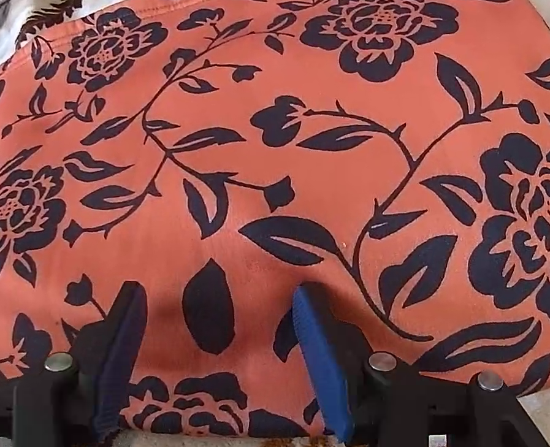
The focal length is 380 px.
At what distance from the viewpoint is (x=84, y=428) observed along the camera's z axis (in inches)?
2.42

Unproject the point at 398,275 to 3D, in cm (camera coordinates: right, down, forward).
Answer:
(4.1, 1.7, 11.8)

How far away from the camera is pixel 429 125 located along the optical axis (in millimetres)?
134

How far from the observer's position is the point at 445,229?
4.69 inches

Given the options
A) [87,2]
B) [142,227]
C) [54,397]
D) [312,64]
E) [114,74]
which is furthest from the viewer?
[87,2]

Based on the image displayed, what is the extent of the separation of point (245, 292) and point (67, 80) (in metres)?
0.200

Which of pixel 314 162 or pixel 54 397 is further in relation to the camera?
pixel 314 162

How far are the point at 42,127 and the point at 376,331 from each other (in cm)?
21.7

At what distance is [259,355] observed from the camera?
0.125 metres

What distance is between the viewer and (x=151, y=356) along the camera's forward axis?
0.130 metres

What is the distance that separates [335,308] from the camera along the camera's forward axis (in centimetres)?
12.0

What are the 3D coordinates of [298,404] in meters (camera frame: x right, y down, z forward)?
(0.010, 0.062, 0.117)

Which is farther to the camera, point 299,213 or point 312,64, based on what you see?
point 312,64

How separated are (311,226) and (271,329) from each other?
0.038m

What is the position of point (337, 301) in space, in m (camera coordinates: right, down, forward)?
(0.021, 0.025, 0.120)

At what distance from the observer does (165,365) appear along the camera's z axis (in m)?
0.128

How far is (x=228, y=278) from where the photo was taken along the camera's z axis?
131 mm

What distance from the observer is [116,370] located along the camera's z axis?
8.4 centimetres

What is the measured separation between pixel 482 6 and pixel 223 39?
0.145 metres

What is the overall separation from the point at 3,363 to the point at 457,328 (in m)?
0.180

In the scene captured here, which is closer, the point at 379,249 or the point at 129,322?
the point at 129,322

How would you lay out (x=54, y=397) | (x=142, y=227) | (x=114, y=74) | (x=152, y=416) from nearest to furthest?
(x=54, y=397) → (x=152, y=416) → (x=142, y=227) → (x=114, y=74)

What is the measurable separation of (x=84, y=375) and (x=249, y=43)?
17.5 cm
